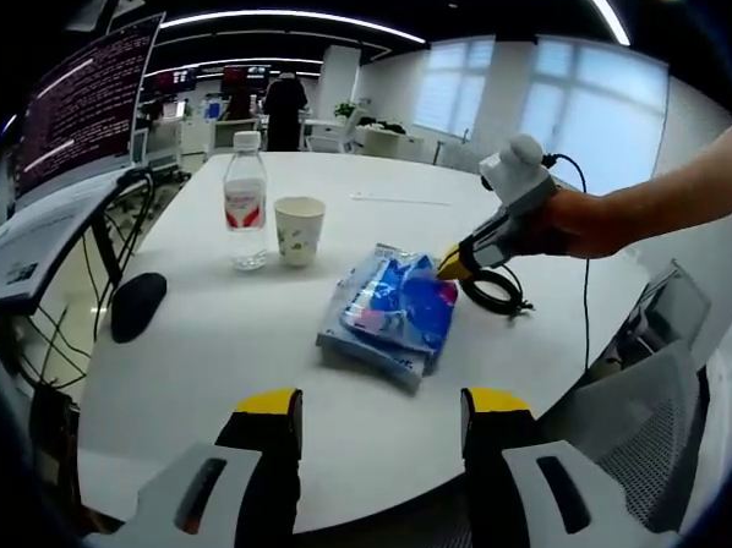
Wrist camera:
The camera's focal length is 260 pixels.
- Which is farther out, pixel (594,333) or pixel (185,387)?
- pixel (594,333)
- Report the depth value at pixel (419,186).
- 819 millimeters
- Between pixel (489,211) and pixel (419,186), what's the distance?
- 247 millimeters
